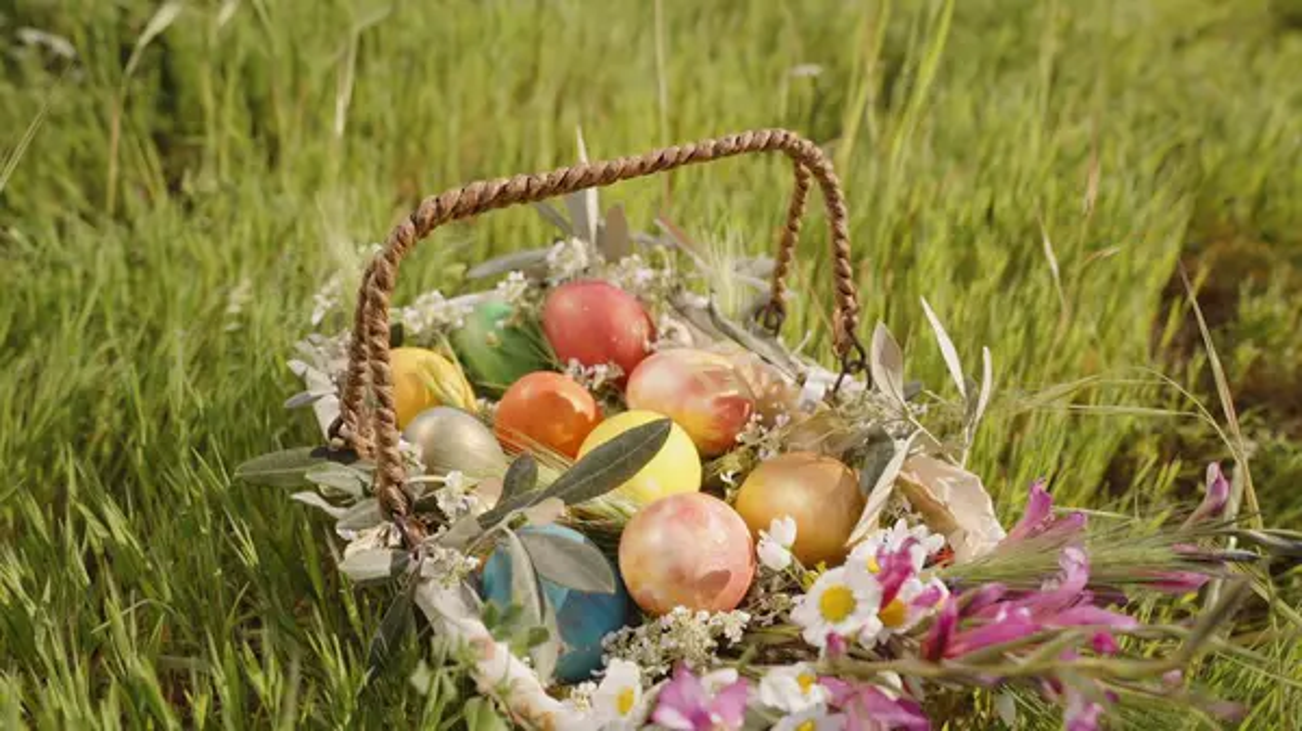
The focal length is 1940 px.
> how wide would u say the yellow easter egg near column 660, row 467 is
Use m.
0.045 meters
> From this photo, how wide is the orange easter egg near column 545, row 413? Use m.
0.040 meters
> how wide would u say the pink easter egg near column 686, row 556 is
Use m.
0.046 meters
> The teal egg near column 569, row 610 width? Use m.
0.044 meters
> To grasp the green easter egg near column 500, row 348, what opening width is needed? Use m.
0.043 meters
